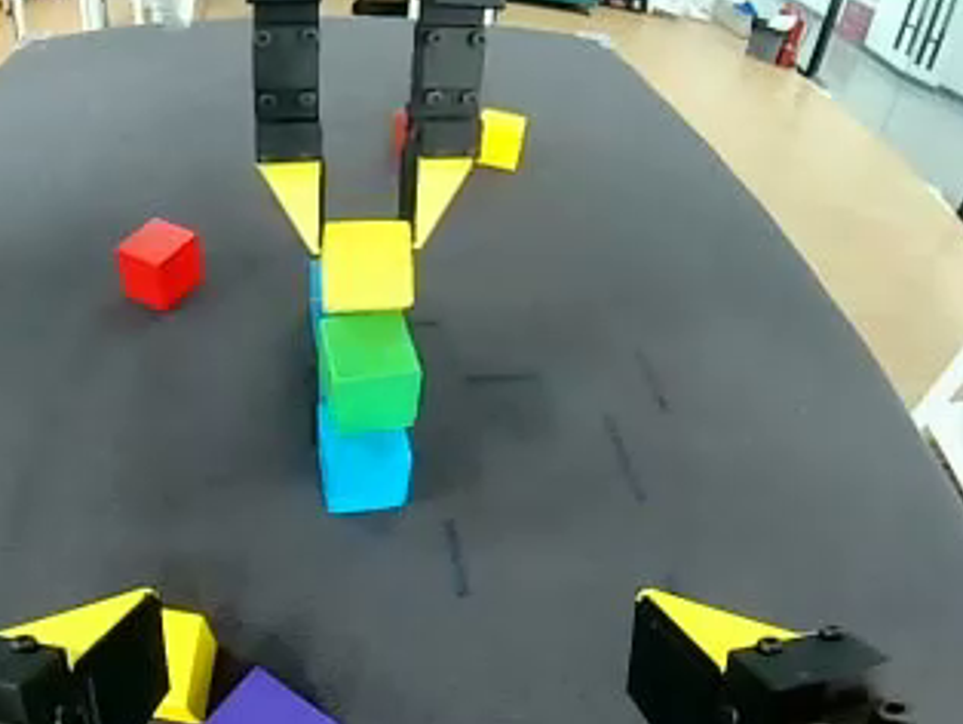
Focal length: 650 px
With x increasing toward the image's left edge, which of the red cube at (161,259) or the green cube at (372,372) has the larger x?
The red cube
To help someone find the yellow cube at (363,256), should I tell them to look right of the red cube at (161,259) in the image?
Yes
After a quarter turn clockwise of the image, which of the green cube at (372,372) or the red cube at (161,259) lies closer to the left edge?
The green cube
